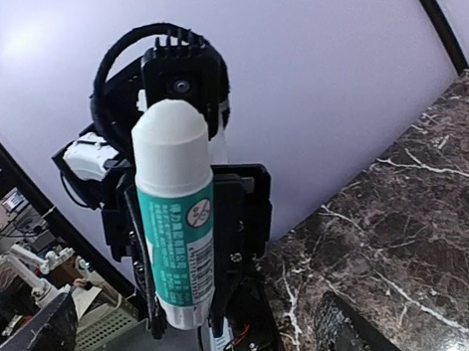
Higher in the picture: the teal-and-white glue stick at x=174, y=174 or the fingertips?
the teal-and-white glue stick at x=174, y=174

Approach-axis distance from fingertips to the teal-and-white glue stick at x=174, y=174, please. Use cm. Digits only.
2.0

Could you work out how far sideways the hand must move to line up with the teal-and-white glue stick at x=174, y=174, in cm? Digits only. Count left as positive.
+0.6

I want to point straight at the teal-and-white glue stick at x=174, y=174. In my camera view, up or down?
up

